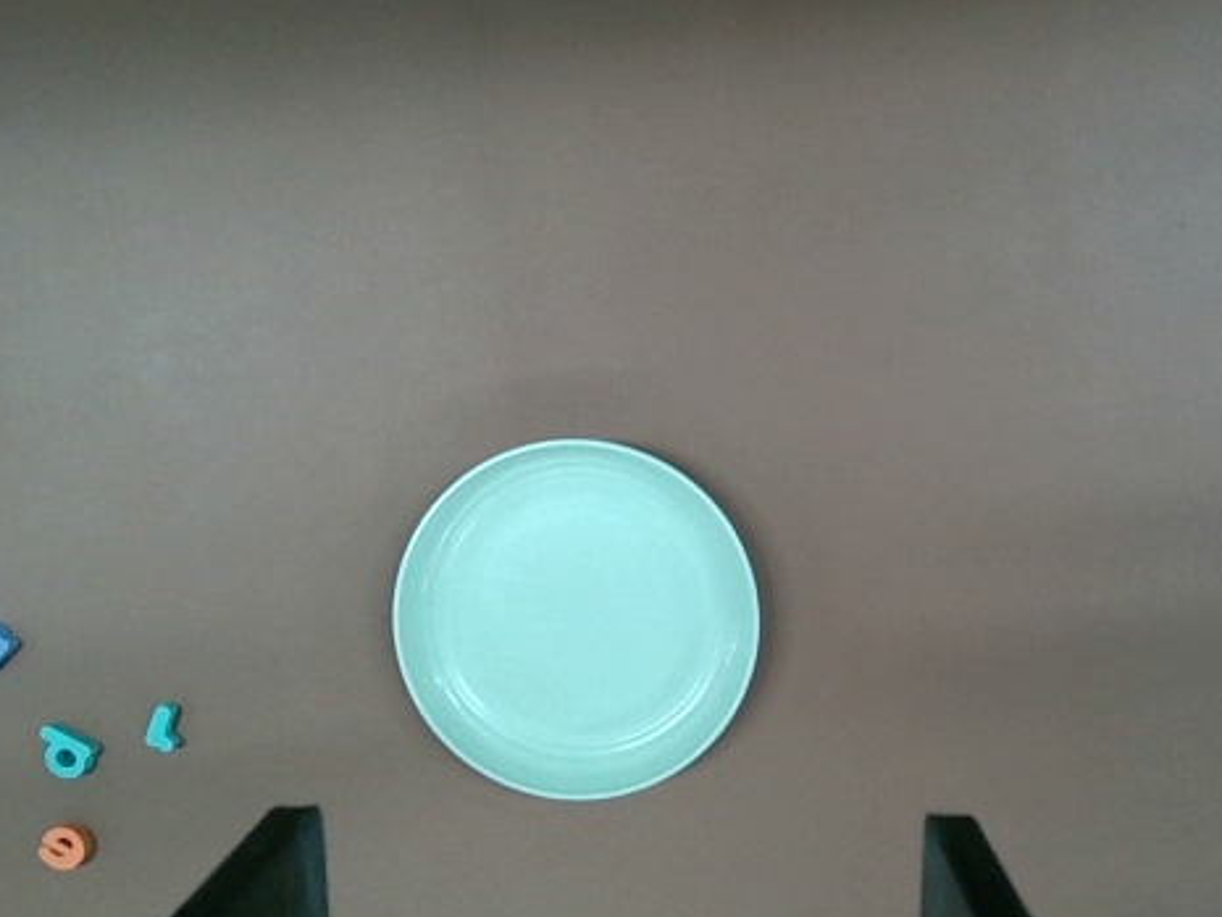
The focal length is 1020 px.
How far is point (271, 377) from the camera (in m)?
0.568
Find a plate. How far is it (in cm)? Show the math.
Position in the image: (574, 613)
Opposite edges: (447, 490), (705, 748)
Size in the image = √((705 - 447)² + (748 - 490)²) = 365 px
Real size ≈ 20.0 cm
Depth = focal length · real size / size in the image = 1020 · 20.0 / 365 = 55.9 cm
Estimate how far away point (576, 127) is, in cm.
55.3
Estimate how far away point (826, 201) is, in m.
0.554
